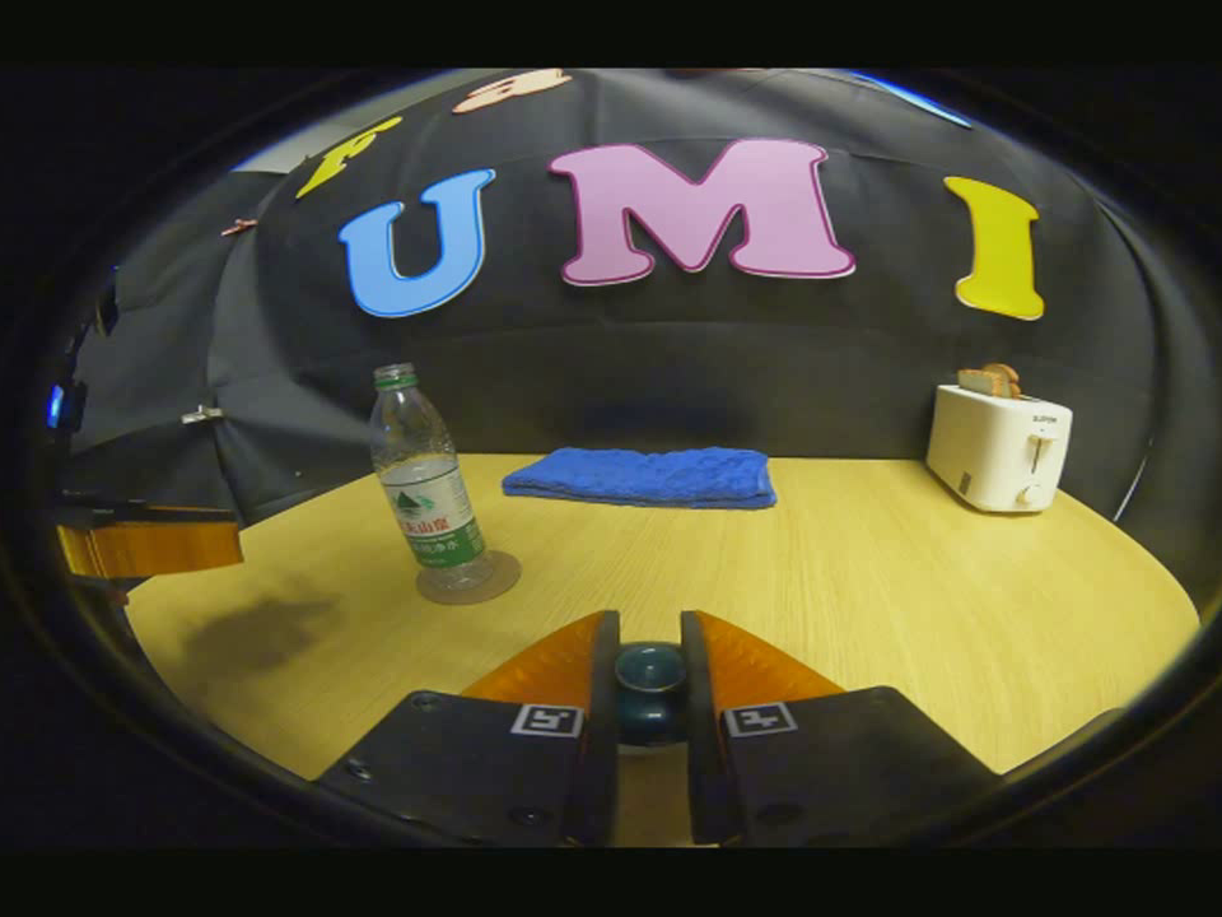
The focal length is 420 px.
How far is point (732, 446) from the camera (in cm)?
61.9
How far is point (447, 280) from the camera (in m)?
0.516
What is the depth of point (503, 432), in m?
0.685
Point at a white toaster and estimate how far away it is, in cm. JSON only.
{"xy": [982, 466], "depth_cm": 36.1}
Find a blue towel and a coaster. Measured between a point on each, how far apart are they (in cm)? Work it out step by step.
Blue towel: pixel (704, 479), depth ≈ 48.8 cm
Coaster: pixel (507, 568), depth ≈ 35.6 cm
Offset across the image ≈ 21.7 cm
Depth offset = 48.8 − 35.6 = 13.2 cm
Distance = √(offset across the image² + depth offset²) = √(21.7² + 13.2²) = 25.4 cm
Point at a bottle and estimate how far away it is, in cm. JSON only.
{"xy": [410, 443], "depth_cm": 26.1}
